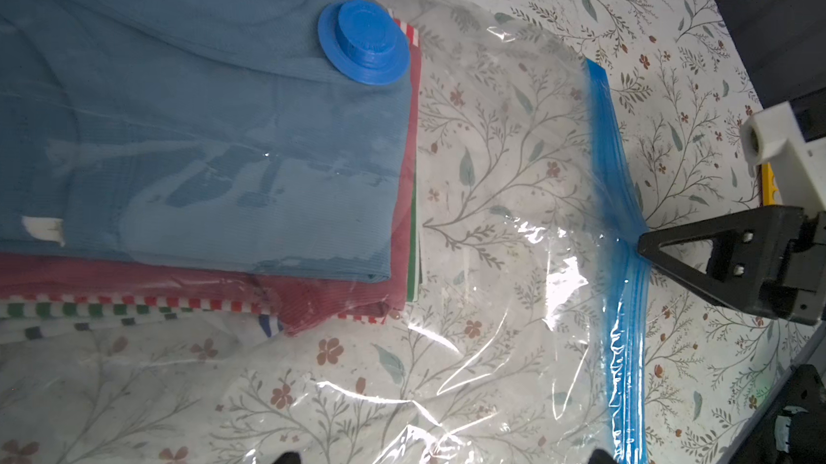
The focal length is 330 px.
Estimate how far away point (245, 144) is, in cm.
16.3
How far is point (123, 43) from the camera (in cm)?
14.9
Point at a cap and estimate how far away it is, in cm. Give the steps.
Position in the image: (362, 40)
Edge pixels: (334, 65), (392, 19)
Size in the image = sqrt((392 - 334)^2 + (65 - 19)^2) = 74 px
Real size: about 4.2 cm
Depth = focal length * real size / size in the image = 330 * 4.2 / 74 = 18.7 cm
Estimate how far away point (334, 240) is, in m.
0.173
